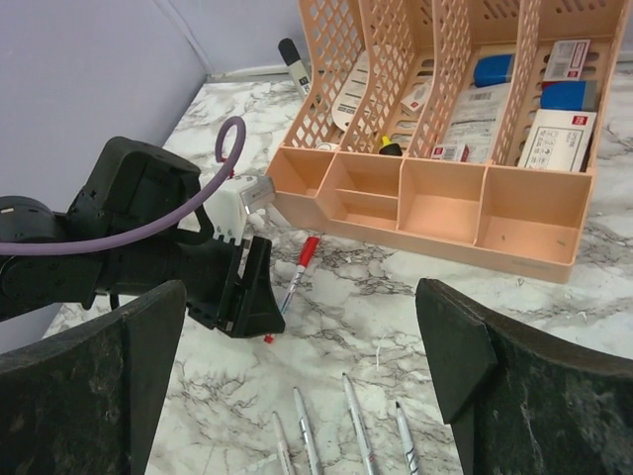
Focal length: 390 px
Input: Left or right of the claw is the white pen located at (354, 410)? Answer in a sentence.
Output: Aligning the TCP with the white pen located at (354, 410) requires a shift to the right.
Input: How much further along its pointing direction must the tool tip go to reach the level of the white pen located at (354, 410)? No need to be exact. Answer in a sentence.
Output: For the fingertips to be even with the white pen located at (354, 410), the arm must advance 1 inch.
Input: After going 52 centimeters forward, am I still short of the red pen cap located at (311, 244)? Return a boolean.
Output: False
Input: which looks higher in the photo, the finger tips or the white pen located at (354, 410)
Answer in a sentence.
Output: In the photo, the finger tips appear higher than the white pen located at (354, 410).
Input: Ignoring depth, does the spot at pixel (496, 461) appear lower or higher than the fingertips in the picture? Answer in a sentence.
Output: The spot at pixel (496, 461) is lower in the picture.
